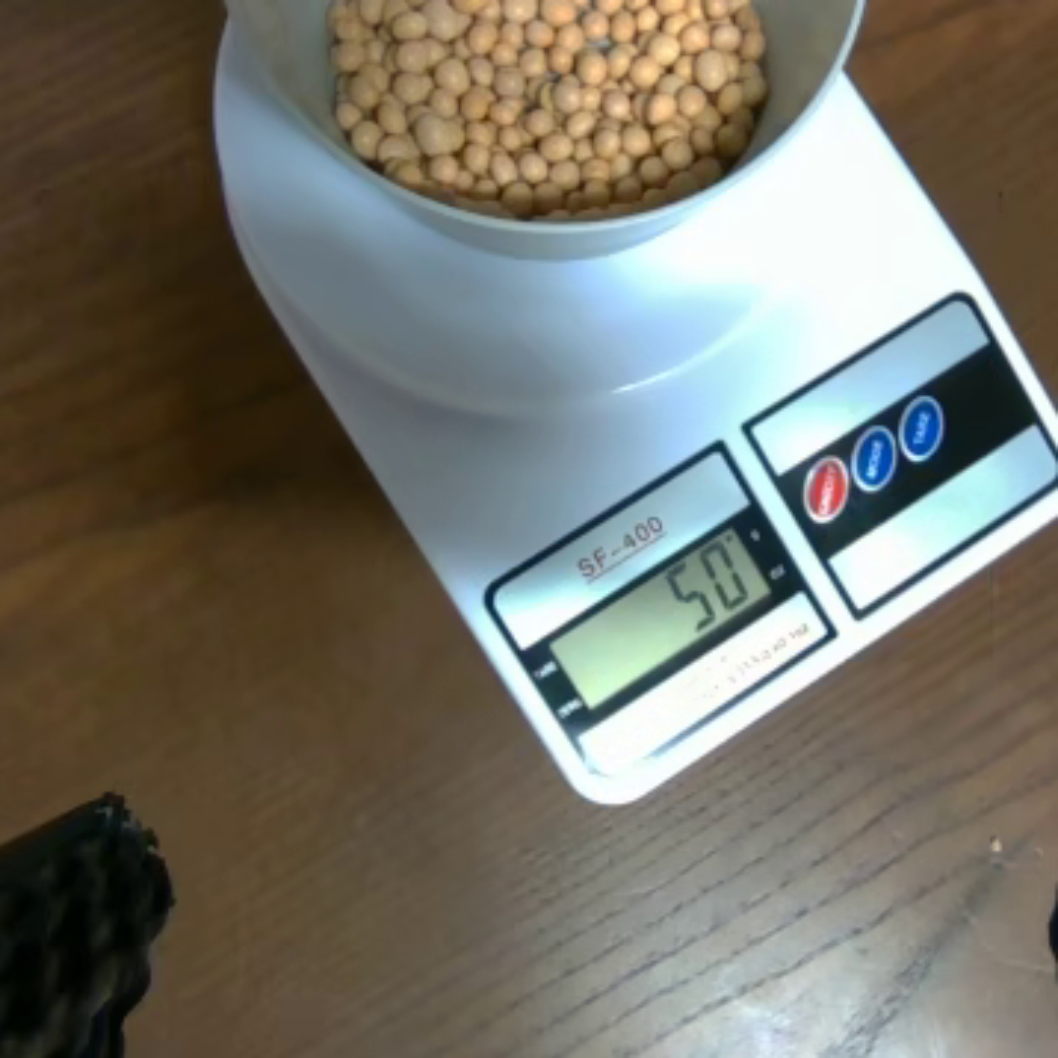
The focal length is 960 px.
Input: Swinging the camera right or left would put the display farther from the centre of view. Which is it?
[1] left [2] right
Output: 1
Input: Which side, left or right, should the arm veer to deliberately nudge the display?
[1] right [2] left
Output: 1
